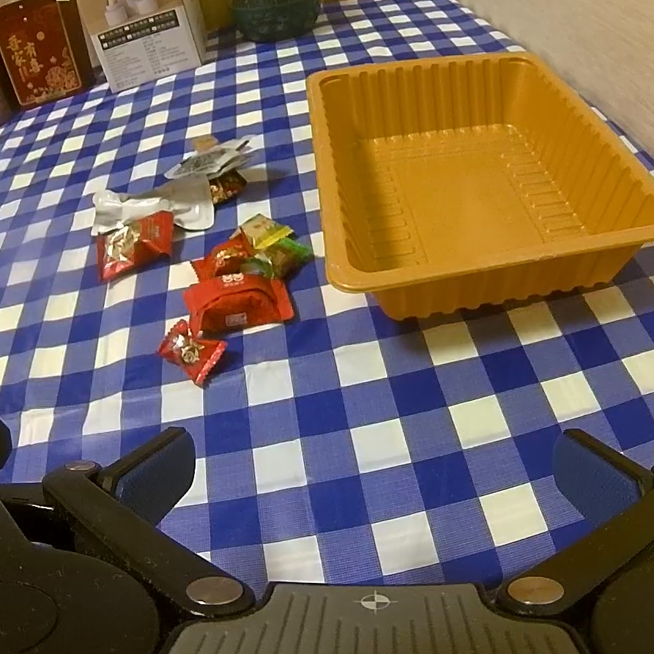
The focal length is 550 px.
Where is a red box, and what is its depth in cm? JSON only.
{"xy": [39, 31], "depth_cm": 58.5}
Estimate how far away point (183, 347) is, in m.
0.325
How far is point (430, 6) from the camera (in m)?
0.754
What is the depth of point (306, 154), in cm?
49.1
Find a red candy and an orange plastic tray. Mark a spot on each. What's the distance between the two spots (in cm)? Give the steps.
Red candy: pixel (231, 302), depth: about 34.2 cm
Orange plastic tray: pixel (471, 183), depth: about 43.8 cm
Gap in the image plane: about 19.7 cm
Depth gap = 43.8 - 34.2 = 9.6 cm
Distance = sqrt(gap in the image plane^2 + depth gap^2) = sqrt(19.7^2 + 9.6^2) = 21.9 cm
